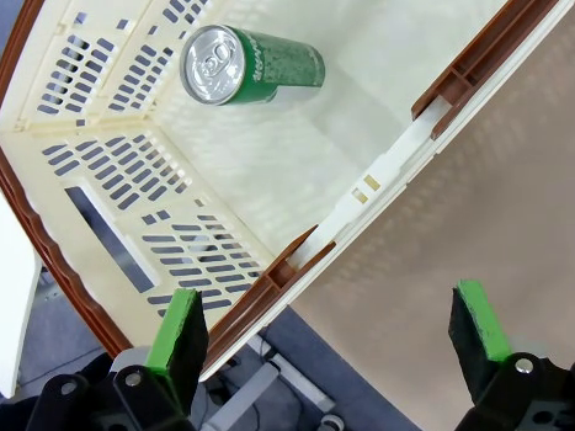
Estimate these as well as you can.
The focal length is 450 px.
[request] Which edge of the photo, left or right, is the basket @ (145, 192) nearer to?
[reply] left
[request] Which half of the frame is the worse place to drop a tool that must not touch the part of the basket @ (145, 192), left or right?
[reply] left
